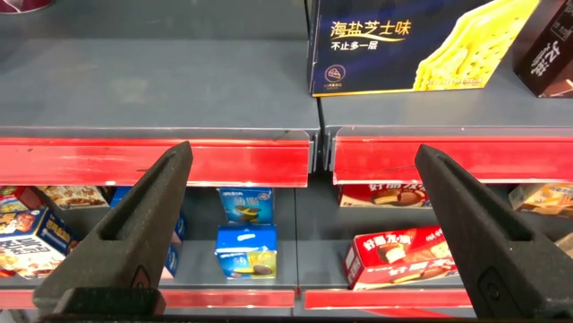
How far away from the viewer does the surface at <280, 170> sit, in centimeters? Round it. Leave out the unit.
24

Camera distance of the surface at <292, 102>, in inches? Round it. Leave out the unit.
10

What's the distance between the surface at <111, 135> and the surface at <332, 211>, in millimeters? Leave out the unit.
489

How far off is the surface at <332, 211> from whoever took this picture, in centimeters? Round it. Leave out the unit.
64

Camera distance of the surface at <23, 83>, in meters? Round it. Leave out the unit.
0.27

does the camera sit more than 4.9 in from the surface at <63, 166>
Yes.

